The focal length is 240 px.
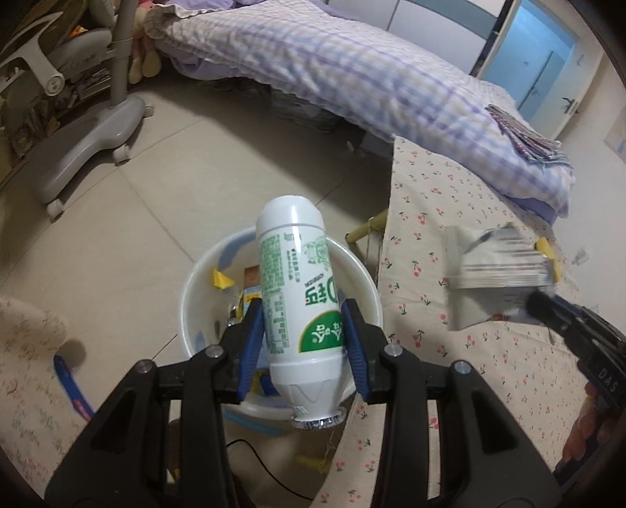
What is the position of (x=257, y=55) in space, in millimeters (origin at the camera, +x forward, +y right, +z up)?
(536, -137, 563)

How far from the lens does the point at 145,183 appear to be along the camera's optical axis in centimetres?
59.6

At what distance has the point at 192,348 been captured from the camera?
0.172 metres

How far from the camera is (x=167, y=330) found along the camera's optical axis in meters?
0.427

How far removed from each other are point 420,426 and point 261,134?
2.933 feet

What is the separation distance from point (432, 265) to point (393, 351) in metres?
0.212

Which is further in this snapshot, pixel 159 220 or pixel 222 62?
pixel 222 62

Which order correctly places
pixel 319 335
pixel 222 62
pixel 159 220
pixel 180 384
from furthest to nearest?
pixel 222 62
pixel 159 220
pixel 319 335
pixel 180 384

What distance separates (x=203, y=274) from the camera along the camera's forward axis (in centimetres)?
21.4

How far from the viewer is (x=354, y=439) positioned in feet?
0.509

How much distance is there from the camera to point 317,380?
87mm

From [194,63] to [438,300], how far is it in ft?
3.610

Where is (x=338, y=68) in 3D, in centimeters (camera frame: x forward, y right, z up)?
(45.5, 8.2, 42.4)

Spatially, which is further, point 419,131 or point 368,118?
point 368,118

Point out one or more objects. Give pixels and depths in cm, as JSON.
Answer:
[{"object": "table", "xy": [489, 375], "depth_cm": 18.2}, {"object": "white bin", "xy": [196, 281], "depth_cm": 20.4}]

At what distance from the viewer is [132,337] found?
396 mm

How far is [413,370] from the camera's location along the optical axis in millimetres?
65
